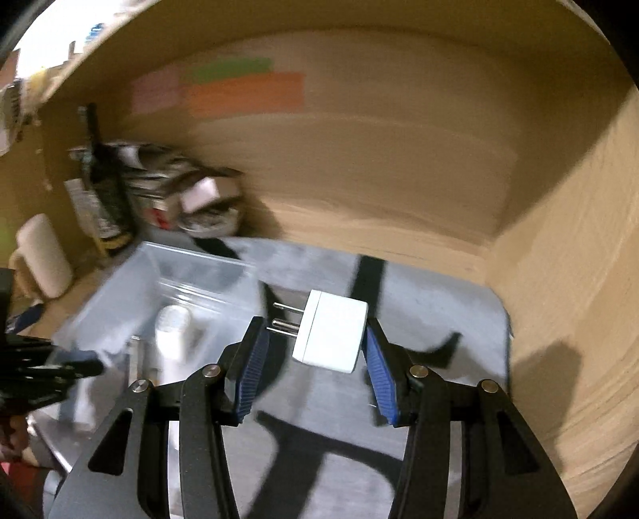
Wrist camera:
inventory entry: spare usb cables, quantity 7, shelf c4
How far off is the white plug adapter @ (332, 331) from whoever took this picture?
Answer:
11.0cm
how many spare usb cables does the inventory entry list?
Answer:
the entry lists 7 spare usb cables.
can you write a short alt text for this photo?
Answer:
a black robot gripper holds a small white block with metal prongs near a clear plastic bin.
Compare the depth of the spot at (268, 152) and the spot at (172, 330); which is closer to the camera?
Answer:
the spot at (172, 330)
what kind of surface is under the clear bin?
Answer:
a grey mat or cloth
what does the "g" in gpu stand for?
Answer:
graphics
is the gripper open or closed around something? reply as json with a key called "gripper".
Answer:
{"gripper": "closed around an object"}
